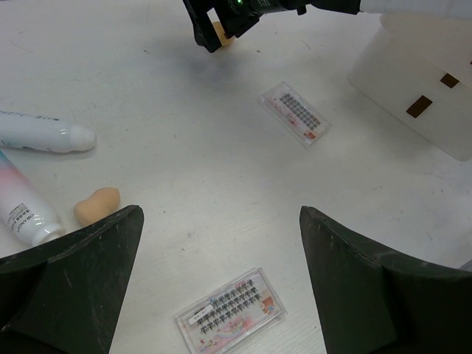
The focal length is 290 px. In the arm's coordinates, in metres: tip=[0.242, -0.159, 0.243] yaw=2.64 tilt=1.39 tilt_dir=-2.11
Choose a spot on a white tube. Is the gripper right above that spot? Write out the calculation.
White tube: at (22, 130)
Spot straight below the gripper: (187, 283)
Offset right in the picture ≈ -0.220 m
Offset up in the picture ≈ 0.164 m
Picture right, in the arm's axes = (cos(yaw), sin(yaw)) = (cos(2.64), sin(2.64)) = (-0.877, 0.481)
Picture up, in the arm's axes = (-sin(yaw), cos(yaw)) = (-0.481, -0.877)
Move = offset right × picture right + offset up × picture up = -0.220 × (-0.877, 0.481) + 0.164 × (-0.481, -0.877) = (0.114, -0.250) m
New position = tip + move = (0.242, -0.159) + (0.114, -0.250) = (0.356, -0.409) m
Length of the move = √(0.114² + (-0.250)²) = 0.275 m
Lined up (within 0.02 m)? 0.275 ≥ 0.02, so no
